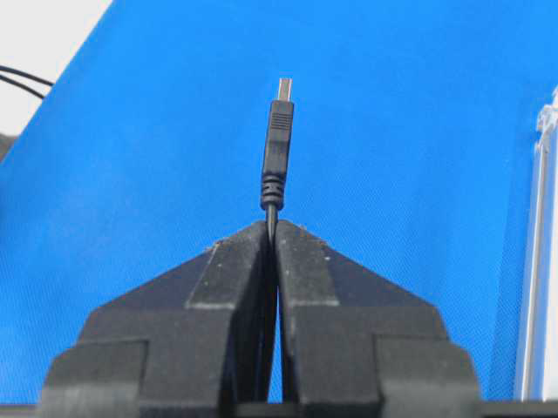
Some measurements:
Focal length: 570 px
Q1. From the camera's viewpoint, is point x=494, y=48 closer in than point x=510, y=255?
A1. no

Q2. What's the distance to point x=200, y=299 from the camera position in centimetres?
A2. 8.7 cm

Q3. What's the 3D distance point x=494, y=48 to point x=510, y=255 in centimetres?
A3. 14.4 cm

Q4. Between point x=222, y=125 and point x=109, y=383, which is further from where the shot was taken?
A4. point x=222, y=125

